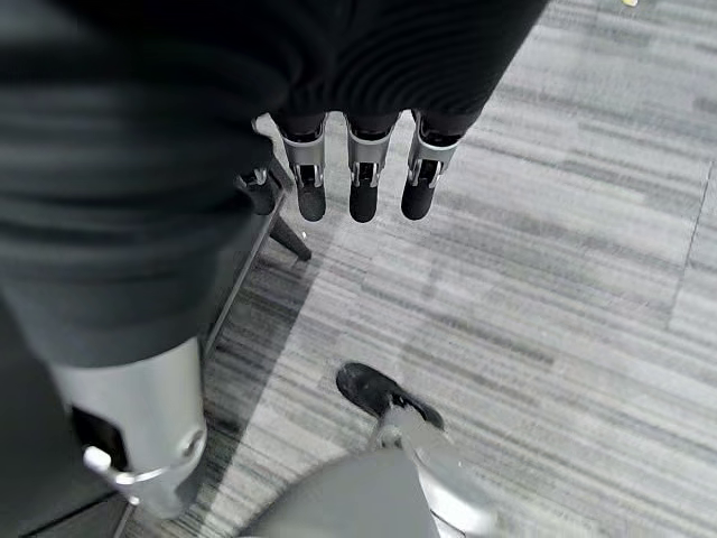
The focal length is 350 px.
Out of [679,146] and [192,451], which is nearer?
[192,451]

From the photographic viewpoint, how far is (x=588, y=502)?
1.648 feet

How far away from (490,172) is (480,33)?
0.63m

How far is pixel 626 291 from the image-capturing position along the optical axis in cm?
54.6

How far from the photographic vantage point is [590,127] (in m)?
0.61

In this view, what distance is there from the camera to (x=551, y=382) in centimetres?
53.9

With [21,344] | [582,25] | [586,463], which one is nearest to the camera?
[21,344]

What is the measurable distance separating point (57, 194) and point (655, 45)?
938 mm

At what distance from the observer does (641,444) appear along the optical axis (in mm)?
504

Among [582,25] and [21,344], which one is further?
[582,25]

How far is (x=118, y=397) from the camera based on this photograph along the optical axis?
6.8cm

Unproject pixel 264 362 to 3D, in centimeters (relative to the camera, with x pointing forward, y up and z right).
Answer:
(62.5, -13.2, -13.3)

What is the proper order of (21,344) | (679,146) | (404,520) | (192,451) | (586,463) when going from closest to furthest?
(192,451) → (404,520) → (21,344) → (586,463) → (679,146)

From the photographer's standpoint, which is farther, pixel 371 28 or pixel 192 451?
pixel 192 451

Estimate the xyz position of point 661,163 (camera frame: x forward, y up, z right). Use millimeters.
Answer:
(577, 206, 530)

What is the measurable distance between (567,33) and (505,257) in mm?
456

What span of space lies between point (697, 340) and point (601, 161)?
31.2 cm

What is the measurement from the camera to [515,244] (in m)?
0.59

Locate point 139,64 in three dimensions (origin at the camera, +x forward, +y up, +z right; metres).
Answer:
(0.039, 0.025, -0.022)

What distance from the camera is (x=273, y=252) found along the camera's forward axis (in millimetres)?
664

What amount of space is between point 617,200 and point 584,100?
19.4 centimetres

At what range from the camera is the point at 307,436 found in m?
0.59

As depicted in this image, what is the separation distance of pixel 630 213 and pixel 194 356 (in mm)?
714
